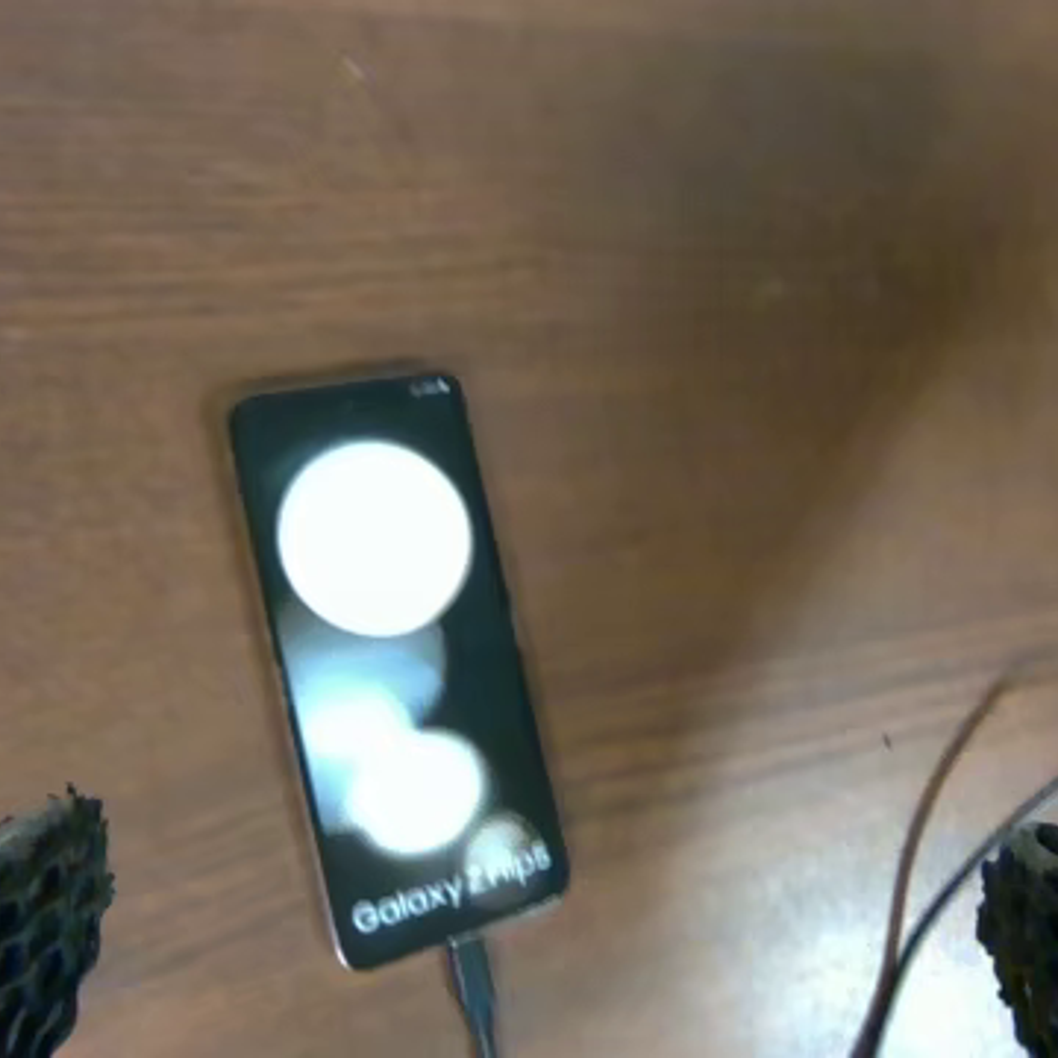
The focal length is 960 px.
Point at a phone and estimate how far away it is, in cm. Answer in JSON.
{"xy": [436, 833], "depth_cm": 27.7}
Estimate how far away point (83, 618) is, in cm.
25.4
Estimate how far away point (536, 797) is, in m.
0.290
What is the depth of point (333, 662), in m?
0.272
